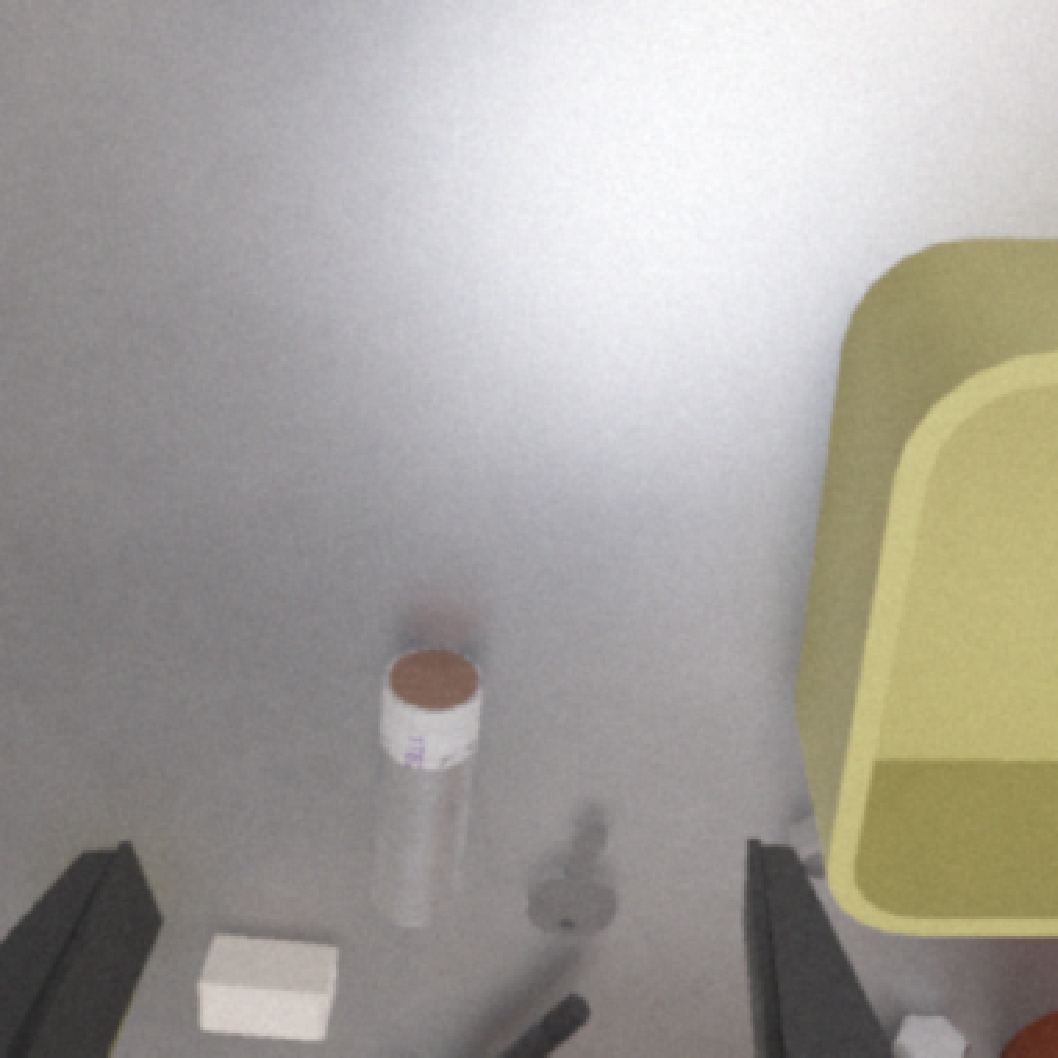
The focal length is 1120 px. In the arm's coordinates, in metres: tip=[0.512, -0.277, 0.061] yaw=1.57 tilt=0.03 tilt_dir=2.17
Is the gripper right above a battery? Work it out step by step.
Battery: at (423, 784)
Going straight down, the gripper lands at: (522, 378)
Gap right in the image ≈ -0.027 m
Gap up in the image ≈ -0.086 m
Image right, in the arm's axes = (cos(yaw), sin(yaw)) = (cos(1.57), sin(1.57)) = (0.001, 1.000)
Image up, in the arm's axes = (-sin(yaw), cos(yaw)) = (-1.000, 0.001)
Move = gap right × image right + gap up × image up = -0.027 × (0.001, 1.000) + (-0.086) × (-1.000, 0.001) = (0.086, -0.027) m
Target = tip + move = (0.512, -0.277) + (0.086, -0.027) = (0.598, -0.304) m
Distance to move = √(0.086² + (-0.027)²) = 0.090 m
Lined up (within 0.02 m)? 0.090 ≥ 0.02, so no
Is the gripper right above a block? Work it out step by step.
Block: at (267, 987)
Going straight down, the gripper lands at: (522, 378)
Gap right in the image ≈ -0.078 m
Gap up in the image ≈ -0.163 m
Image right, in the arm's axes = (cos(yaw), sin(yaw)) = (cos(1.57), sin(1.57)) = (0.001, 1.000)
Image up, in the arm's axes = (-sin(yaw), cos(yaw)) = (-1.000, 0.001)
Move = gap right × image right + gap up × image up = -0.078 × (0.001, 1.000) + (-0.163) × (-1.000, 0.001) = (0.163, -0.078) m
Target = tip + move = (0.512, -0.277) + (0.163, -0.078) = (0.675, -0.355) m
Distance to move = √(0.163² + (-0.078)²) = 0.181 m
Lined up (within 0.02 m)? 0.181 ≥ 0.02, so no
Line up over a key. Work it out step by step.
Key: at (576, 887)
Going straight down, the gripper lands at: (522, 378)
Gap right in the image ≈ 0.003 m
Gap up in the image ≈ -0.142 m
Image right, in the arm's axes = (cos(yaw), sin(yaw)) = (cos(1.57), sin(1.57)) = (0.001, 1.000)
Image up, in the arm's axes = (-sin(yaw), cos(yaw)) = (-1.000, 0.001)
Move = gap right × image right + gap up × image up = 0.003 × (0.001, 1.000) + (-0.142) × (-1.000, 0.001) = (0.142, 0.003) m
Target = tip + move = (0.512, -0.277) + (0.142, 0.003) = (0.654, -0.274) m
Distance to move = √(0.142² + 0.003²) = 0.142 m
Already lined up (within 0.02 m)? 0.142 ≥ 0.02, so no
